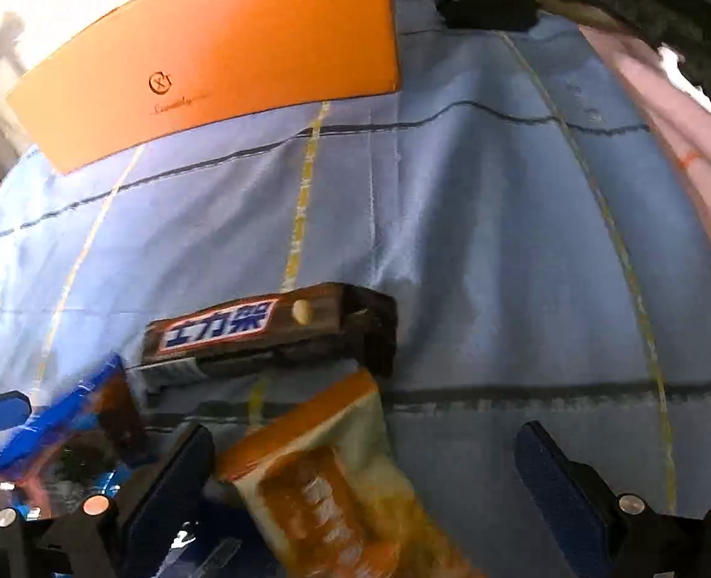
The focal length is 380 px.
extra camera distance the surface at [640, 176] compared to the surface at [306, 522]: 7.5 centimeters
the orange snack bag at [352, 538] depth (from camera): 7.8 centimeters
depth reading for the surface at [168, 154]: 22.5 centimeters
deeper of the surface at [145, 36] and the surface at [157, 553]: the surface at [145, 36]
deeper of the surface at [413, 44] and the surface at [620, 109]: the surface at [413, 44]
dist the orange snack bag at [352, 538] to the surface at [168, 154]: 24.9 centimeters
